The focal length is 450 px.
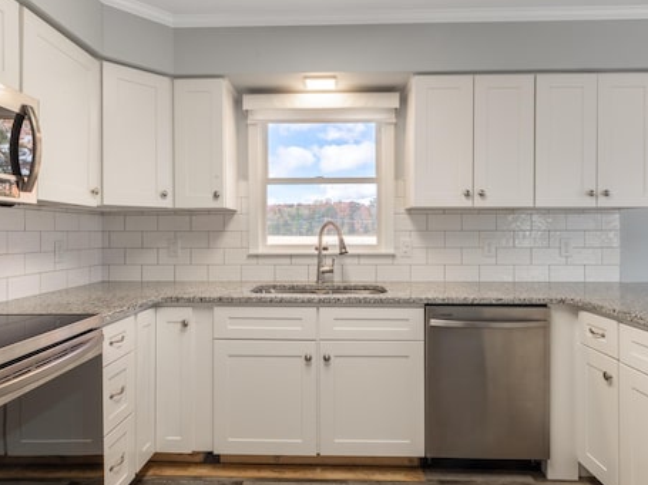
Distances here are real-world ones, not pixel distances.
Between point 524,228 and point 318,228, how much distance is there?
50.7 inches

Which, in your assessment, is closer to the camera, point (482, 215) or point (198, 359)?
point (198, 359)

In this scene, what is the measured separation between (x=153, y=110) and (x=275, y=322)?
1.34 meters

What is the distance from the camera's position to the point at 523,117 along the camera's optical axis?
8.17ft

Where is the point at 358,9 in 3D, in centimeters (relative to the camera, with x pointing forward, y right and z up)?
(238, 18, 124)

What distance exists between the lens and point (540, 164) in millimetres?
2495

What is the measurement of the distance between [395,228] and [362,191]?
327 millimetres

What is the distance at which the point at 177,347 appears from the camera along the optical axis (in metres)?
2.28

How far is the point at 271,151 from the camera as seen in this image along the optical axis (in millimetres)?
2952

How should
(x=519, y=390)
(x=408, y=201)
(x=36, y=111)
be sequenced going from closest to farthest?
(x=36, y=111), (x=519, y=390), (x=408, y=201)

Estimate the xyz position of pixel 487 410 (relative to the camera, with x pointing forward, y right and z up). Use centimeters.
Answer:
(223, 79, -82)

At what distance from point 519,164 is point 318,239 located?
1.24 metres

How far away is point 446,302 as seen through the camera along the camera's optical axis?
2230mm

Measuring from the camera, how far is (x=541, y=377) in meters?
2.23

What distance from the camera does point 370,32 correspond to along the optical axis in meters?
2.46

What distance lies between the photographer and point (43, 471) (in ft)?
4.27

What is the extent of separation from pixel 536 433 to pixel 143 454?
74.7 inches

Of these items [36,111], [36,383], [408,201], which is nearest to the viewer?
[36,383]

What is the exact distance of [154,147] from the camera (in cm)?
245

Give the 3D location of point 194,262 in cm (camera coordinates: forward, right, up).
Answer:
(287, -83, -13)

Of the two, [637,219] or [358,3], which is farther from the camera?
[637,219]

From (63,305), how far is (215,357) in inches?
29.6
